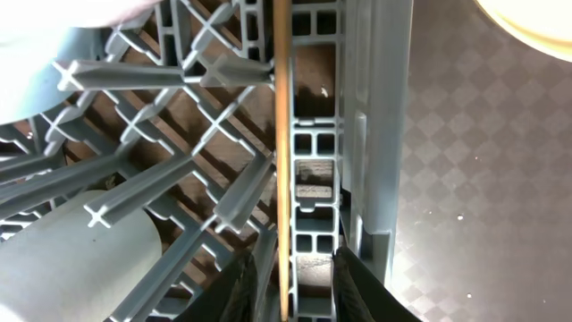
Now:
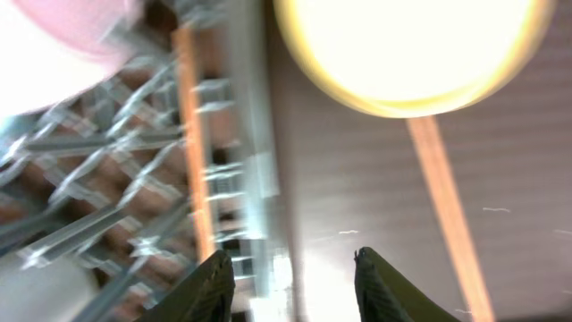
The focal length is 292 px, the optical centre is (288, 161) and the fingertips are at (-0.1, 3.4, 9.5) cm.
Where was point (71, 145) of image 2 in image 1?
[143, 75]
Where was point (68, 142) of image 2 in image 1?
[140, 71]
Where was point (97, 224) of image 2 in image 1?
[169, 177]
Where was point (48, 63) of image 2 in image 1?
out of view
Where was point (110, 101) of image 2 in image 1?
[187, 24]
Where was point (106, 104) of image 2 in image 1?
[183, 27]
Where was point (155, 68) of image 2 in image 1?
out of view
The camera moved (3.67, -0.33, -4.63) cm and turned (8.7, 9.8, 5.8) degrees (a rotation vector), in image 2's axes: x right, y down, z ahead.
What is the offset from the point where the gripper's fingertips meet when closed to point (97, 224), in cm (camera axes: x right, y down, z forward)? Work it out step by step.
In image 1: (169, 177)
Lens distortion: small, but there's too little parallax to triangulate reliably
Depth ~ 18.5 cm
Right of the camera = (x - centre x) * depth / focal length = (97 - 288) * 18.5 / 292 = -12.1 cm
Down from the camera = (y - centre y) * depth / focal length = (224 - 161) * 18.5 / 292 = 4.0 cm
Offset = (right, down, depth) - fingertips = (-12.1, 4.0, 18.5) - (-0.1, 3.4, 9.5) = (-12.0, 0.6, 9.0) cm
Would the fingertips close on that exact spot? no
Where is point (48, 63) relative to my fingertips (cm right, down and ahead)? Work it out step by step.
In image 1: out of view, so can't triangulate
Depth ~ 12.6 cm
Right of the camera ~ -10.5 cm
Down from the camera ~ -4.3 cm
Offset = (right, down, depth) - fingertips = (-10.5, -4.3, 12.6) - (-0.1, 3.4, 9.5) = (-10.4, -7.7, 3.1) cm
Would the fingertips close on that exact spot? no
